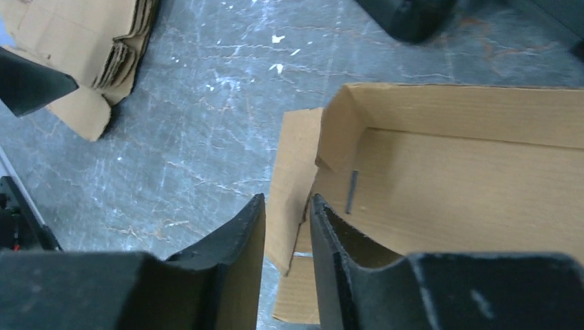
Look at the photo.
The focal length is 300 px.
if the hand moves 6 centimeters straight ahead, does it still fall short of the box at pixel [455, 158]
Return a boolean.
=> False
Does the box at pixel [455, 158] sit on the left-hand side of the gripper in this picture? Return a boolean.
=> False
